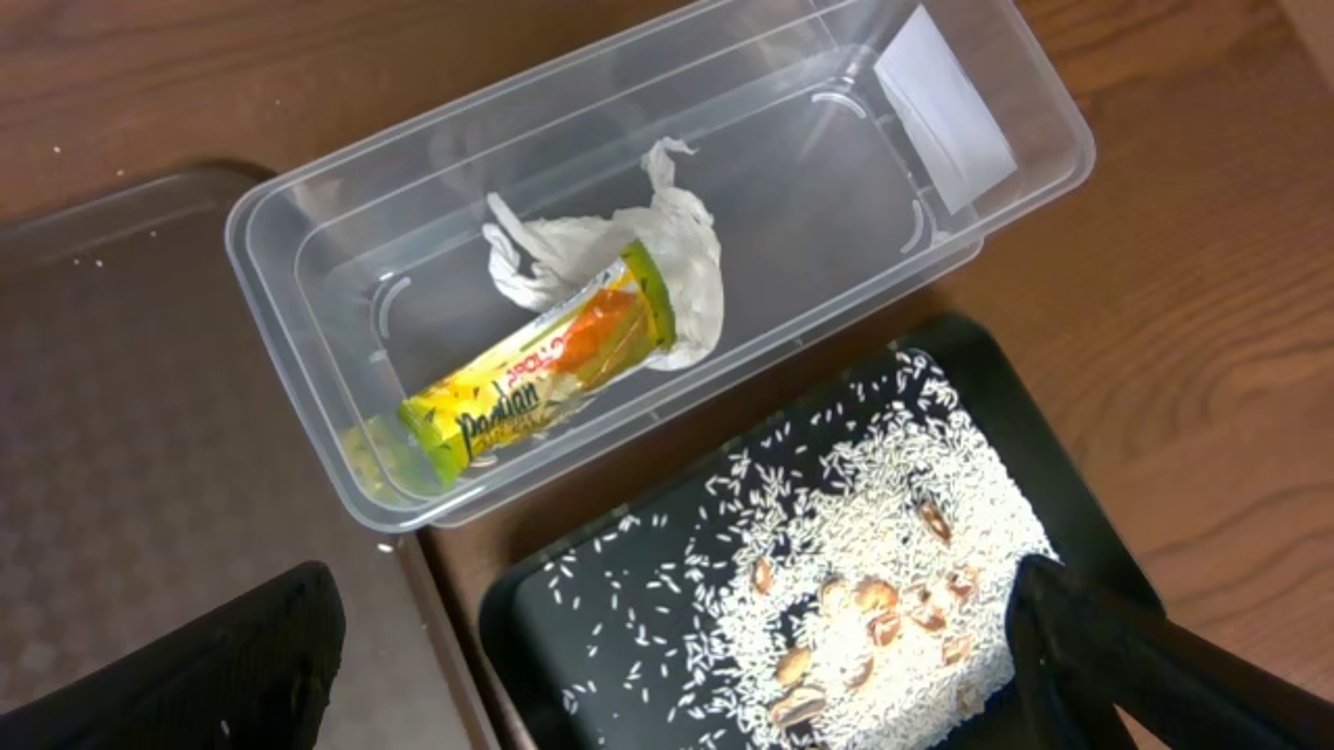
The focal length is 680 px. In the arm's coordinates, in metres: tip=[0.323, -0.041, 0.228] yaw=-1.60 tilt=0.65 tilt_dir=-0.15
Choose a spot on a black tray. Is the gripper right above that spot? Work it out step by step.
Black tray: pixel (534, 642)
Going straight down, the gripper lands at: (616, 549)
Gap right in the picture ≈ -0.038 m
Gap up in the picture ≈ -0.042 m
Picture right, in the arm's axes = (cos(yaw), sin(yaw)) = (cos(-1.60), sin(-1.60)) = (-0.029, -1.000)
Picture up, in the arm's axes = (-sin(yaw), cos(yaw)) = (1.000, -0.029)
Move = gap right * picture right + gap up * picture up = -0.038 * (-0.029, -1.000) + (-0.042) * (1.000, -0.029) = (-0.041, 0.039) m
New position = tip + move = (0.323, -0.041) + (-0.041, 0.039) = (0.282, -0.002) m
Length of the move = sqrt((-0.041)^2 + 0.039^2) = 0.057 m
Lined up (within 0.02 m)? 0.057 >= 0.02, so no
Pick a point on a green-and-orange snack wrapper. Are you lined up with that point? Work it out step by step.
Green-and-orange snack wrapper: pixel (590, 340)
Going straight down, the gripper lands at: (616, 549)
Gap right in the picture ≈ -0.015 m
Gap up in the picture ≈ 0.092 m
Picture right, in the arm's axes = (cos(yaw), sin(yaw)) = (cos(-1.60), sin(-1.60)) = (-0.029, -1.000)
Picture up, in the arm's axes = (-sin(yaw), cos(yaw)) = (1.000, -0.029)
Move = gap right * picture right + gap up * picture up = -0.015 * (-0.029, -1.000) + 0.092 * (1.000, -0.029) = (0.092, 0.012) m
New position = tip + move = (0.323, -0.041) + (0.092, 0.012) = (0.415, -0.029) m
Length of the move = sqrt(0.092^2 + 0.012^2) = 0.093 m
Lined up (within 0.02 m)? 0.093 >= 0.02, so no
